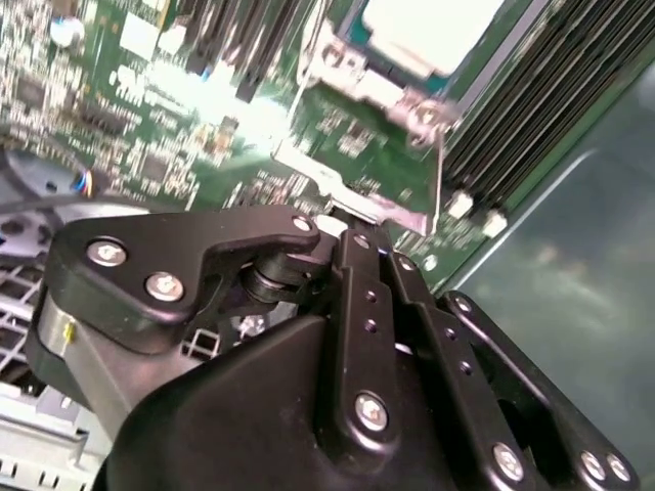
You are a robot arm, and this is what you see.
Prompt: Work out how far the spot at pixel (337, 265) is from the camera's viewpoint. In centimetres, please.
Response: 11.0

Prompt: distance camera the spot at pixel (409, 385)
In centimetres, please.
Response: 8.6

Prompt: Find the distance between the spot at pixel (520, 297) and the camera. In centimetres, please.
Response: 17.8

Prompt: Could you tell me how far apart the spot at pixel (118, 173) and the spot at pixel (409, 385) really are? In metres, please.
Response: 0.176

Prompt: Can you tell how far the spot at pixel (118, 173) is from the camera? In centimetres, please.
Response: 19.8

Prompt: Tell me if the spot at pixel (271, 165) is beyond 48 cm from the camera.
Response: No

